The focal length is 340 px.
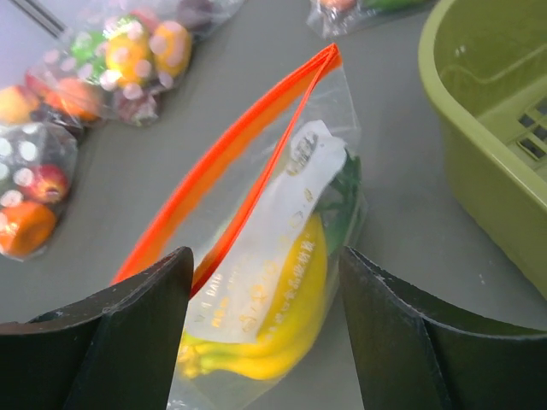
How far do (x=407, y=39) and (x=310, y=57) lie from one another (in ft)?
0.41

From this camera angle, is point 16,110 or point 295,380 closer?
point 295,380

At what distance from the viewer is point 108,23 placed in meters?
0.48

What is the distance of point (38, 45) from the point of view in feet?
2.36

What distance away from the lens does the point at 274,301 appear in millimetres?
212

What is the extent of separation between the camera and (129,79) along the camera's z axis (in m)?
0.47

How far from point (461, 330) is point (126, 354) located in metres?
0.07

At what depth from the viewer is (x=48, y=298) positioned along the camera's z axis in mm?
490

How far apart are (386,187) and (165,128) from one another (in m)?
0.35

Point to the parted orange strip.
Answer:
(222, 154)

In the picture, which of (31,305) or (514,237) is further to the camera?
(31,305)

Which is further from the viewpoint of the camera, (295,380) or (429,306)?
(295,380)

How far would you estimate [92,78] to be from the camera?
1.547ft

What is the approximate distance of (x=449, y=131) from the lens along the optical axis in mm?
200

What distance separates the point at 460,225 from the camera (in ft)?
1.01

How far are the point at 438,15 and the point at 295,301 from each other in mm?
199

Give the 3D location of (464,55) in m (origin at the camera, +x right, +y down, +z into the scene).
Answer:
(0.138, -0.111, 0.240)

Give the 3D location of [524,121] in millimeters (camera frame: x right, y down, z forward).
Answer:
(226, -78, 299)
